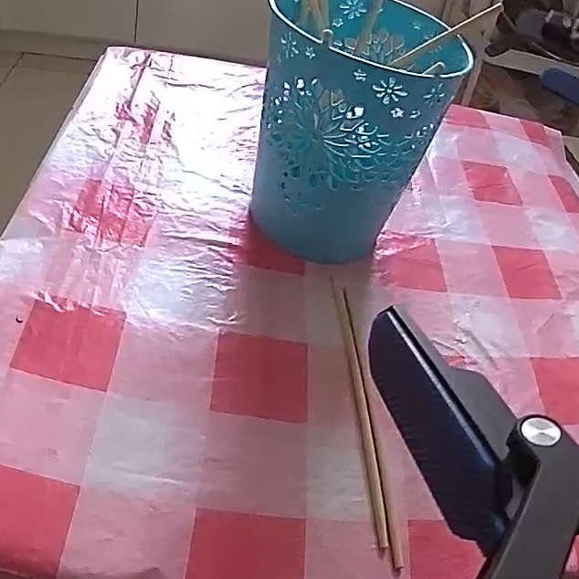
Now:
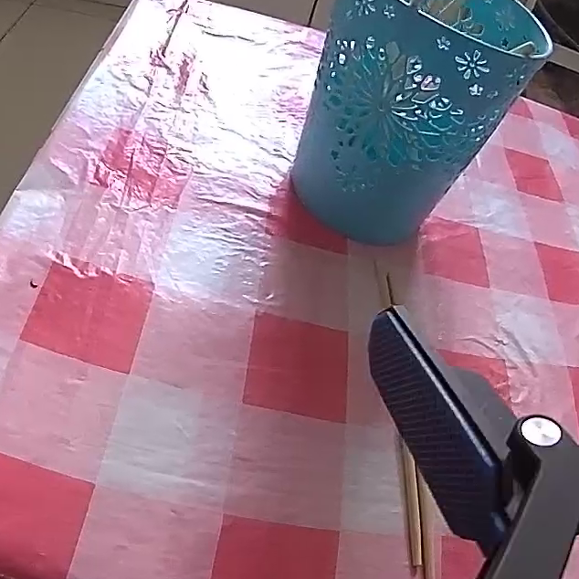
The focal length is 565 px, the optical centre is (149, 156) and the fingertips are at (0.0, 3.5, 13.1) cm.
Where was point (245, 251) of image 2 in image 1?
[208, 279]
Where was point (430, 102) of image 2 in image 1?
[357, 129]
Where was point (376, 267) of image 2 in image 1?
[333, 283]
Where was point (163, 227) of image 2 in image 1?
[132, 263]
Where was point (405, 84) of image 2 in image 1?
[332, 116]
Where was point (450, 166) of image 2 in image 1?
[389, 184]
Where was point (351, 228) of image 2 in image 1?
[306, 250]
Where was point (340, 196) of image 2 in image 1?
[292, 222]
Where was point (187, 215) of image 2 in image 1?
[154, 251]
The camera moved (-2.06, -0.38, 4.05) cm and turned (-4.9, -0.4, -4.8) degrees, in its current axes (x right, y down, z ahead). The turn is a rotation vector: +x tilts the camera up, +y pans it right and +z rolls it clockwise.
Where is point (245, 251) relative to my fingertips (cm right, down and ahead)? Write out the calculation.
Match in image 1: (208, 279)
Lens distortion: small
With the camera's turn undone = (208, 279) rotated by (4.9, 0.4, 4.8) degrees = (203, 234)
Shift in x = 203 - 245 = -42 px
Pixels from centre = 203 - 149 = 54 px
Depth = (focal length * move right - pixels from centre * move ahead) / shift = (565 * (-2.06) - 54 * 4.05) / (-42) = (-1163.9 - 218.7) / (-42) = -1382.6 / (-42) = 32.9 cm
Right of the camera = (x - centre x) * depth / focal length = (245 - 149) * 32.9 / 565 = 5.6 cm
Down from the camera = (y - centre y) * depth / focal length = (251 - 156) * 32.9 / 565 = 5.5 cm
Offset = (right, down, depth) - fingertips = (5.6, 5.5, 32.9) - (0.0, 3.5, 13.1) = (5.6, 2.0, 19.8) cm
Between the fingers? no
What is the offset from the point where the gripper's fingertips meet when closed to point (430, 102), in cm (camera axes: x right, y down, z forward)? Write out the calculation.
Match in image 1: (357, 129)
Lens distortion: too large to triangulate
Estimated depth: about 25.9 cm
Right of the camera: about 14.2 cm
Down from the camera: about -2.7 cm
Offset = (right, down, depth) - fingertips = (14.2, -2.7, 25.9) - (0.0, 3.5, 13.1) = (14.2, -6.2, 12.8) cm
Between the fingers? no
